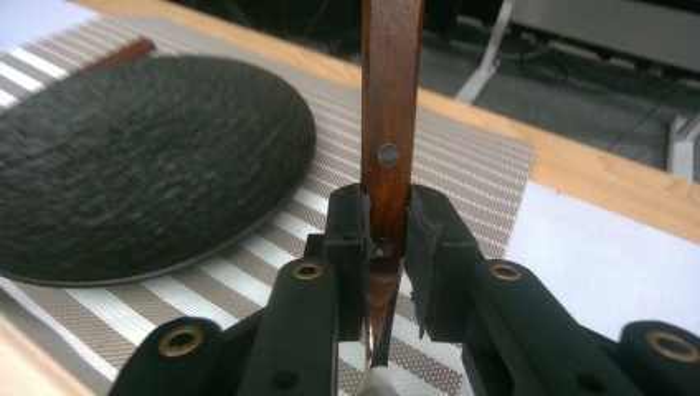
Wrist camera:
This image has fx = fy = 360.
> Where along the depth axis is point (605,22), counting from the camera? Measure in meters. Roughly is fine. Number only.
1.2
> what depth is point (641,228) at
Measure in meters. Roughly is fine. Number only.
0.2
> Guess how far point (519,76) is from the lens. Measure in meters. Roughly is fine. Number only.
1.6
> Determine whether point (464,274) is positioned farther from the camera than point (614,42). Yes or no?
No.
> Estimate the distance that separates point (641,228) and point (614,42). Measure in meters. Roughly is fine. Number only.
1.4
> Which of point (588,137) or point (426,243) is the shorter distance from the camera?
point (426,243)
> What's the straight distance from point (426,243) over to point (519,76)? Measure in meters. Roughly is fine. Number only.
1.7
